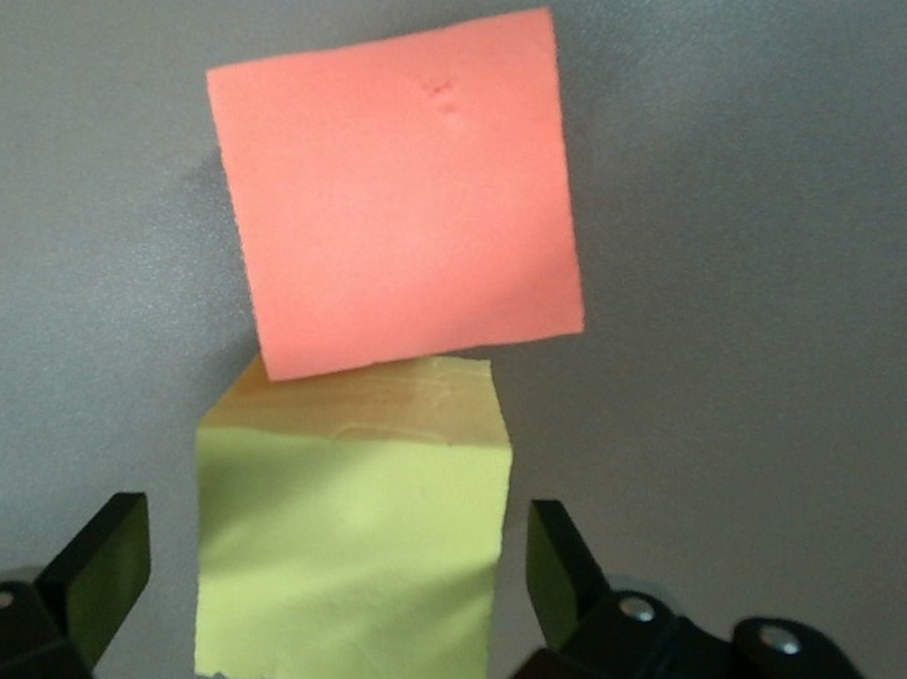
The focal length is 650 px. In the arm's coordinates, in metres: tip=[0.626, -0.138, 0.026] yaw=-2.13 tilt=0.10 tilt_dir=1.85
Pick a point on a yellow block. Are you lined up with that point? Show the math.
Yellow block: pixel (353, 488)
Where the gripper would land: (339, 532)
Gap right in the image ≈ 0.008 m
Gap up in the image ≈ 0.027 m
Image right, in the arm's axes = (cos(yaw), sin(yaw)) = (cos(-2.13), sin(-2.13)) = (-0.531, -0.848)
Image up, in the arm's axes = (-sin(yaw), cos(yaw)) = (0.848, -0.531)
Move = gap right · image right + gap up · image up = 0.008 · (-0.531, -0.848) + 0.027 · (0.848, -0.531) = (0.019, -0.021) m
Target = tip + move = (0.626, -0.138) + (0.019, -0.021) = (0.645, -0.159) m
Distance to move = √(0.019² + (-0.021)²) = 0.028 m
Lined up (within 0.02 m)? 0.028 ≥ 0.02, so no
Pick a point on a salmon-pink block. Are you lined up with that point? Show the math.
Salmon-pink block: pixel (395, 165)
Where the gripper would land: (339, 532)
Gap right in the image ≈ 0.017 m
Gap up in the image ≈ 0.091 m
Image right, in the arm's axes = (cos(yaw), sin(yaw)) = (cos(-2.13), sin(-2.13)) = (-0.531, -0.848)
Image up, in the arm's axes = (-sin(yaw), cos(yaw)) = (0.848, -0.531)
Move = gap right · image right + gap up · image up = 0.017 · (-0.531, -0.848) + 0.091 · (0.848, -0.531) = (0.068, -0.063) m
Target = tip + move = (0.626, -0.138) + (0.068, -0.063) = (0.694, -0.201) m
Distance to move = √(0.068² + (-0.063)²) = 0.093 m
Lined up (within 0.02 m)? 0.093 ≥ 0.02, so no
